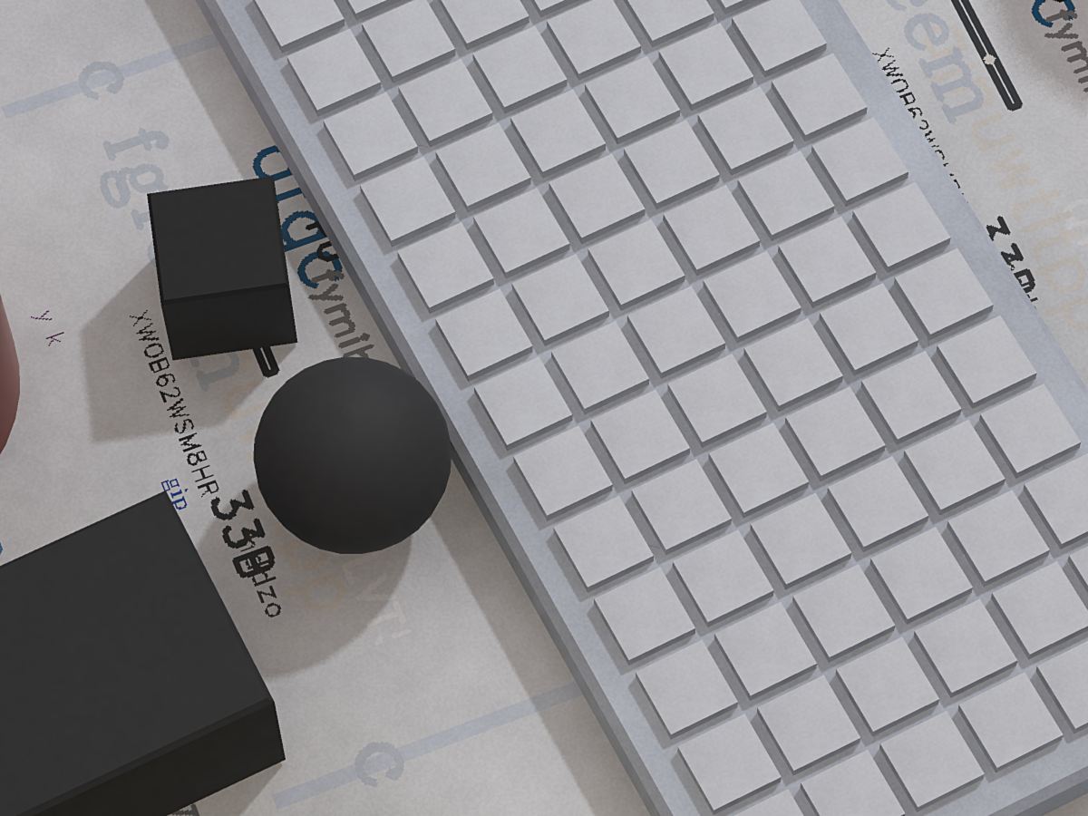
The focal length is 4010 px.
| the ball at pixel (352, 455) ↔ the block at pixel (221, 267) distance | 6.1 centimeters. |
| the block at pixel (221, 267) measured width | 2.8 centimeters. |
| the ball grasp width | 4.2 centimeters. |
